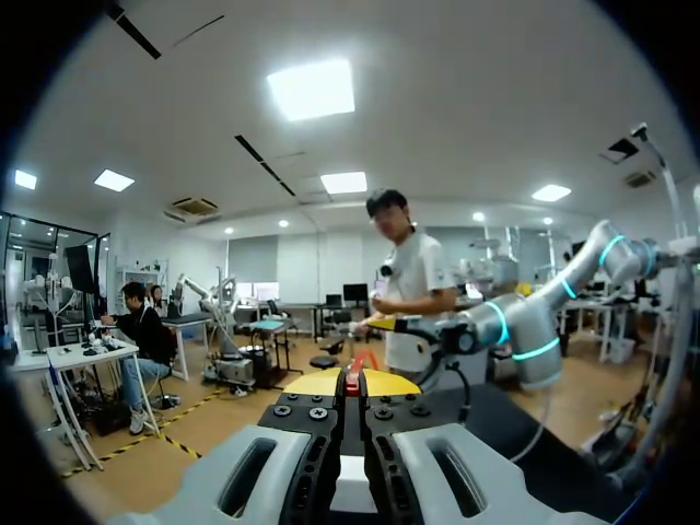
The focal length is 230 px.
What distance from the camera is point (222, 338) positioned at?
2.431m

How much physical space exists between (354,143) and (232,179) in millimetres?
1722

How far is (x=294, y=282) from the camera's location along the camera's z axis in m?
5.285

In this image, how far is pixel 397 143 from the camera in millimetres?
2228

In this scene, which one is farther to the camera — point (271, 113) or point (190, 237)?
point (190, 237)

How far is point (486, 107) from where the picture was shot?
4.762ft

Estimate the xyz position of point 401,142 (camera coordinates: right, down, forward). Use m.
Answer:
(0.504, -1.383, 2.203)

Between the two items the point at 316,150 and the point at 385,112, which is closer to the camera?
the point at 385,112

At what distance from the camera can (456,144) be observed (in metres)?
2.156

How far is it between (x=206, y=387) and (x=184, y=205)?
2.944m

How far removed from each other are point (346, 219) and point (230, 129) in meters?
3.248

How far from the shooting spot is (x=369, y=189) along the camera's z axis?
11.552 feet

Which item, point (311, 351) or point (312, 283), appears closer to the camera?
point (311, 351)

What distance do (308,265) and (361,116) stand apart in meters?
3.916

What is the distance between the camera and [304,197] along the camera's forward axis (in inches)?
144.94

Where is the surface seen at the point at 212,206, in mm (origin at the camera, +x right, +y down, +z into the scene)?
(-2492, -1125, 3392)

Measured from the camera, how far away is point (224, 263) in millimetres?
5577

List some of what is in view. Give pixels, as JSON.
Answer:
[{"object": "tape", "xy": [352, 375]}]
